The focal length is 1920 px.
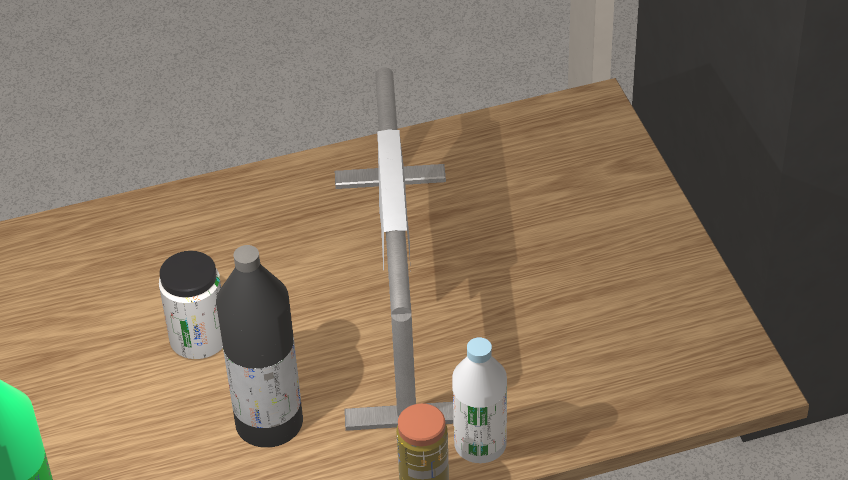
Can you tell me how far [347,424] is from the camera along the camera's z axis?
8.077 feet

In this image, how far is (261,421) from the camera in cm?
241.7

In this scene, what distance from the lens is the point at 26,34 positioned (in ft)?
14.607

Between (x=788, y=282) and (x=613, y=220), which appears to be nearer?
(x=613, y=220)

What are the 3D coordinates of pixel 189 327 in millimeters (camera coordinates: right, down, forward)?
(-306, 114, 2510)

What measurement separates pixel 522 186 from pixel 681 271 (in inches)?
10.84

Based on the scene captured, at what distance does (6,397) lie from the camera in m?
2.170

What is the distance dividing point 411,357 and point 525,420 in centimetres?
19.2

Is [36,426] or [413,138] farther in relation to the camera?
[413,138]

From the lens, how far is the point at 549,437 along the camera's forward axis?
2.453 metres

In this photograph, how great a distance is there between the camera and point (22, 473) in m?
2.223

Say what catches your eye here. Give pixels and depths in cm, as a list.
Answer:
- bottle [259, 352]: 232.3 cm

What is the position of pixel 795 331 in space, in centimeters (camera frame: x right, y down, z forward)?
(65.1, 16.0, 336.5)

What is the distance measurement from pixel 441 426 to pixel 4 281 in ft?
2.378

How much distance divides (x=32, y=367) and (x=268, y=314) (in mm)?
440

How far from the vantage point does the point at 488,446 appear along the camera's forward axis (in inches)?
94.68

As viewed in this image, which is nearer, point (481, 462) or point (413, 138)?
point (481, 462)

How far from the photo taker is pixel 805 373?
136.32 inches
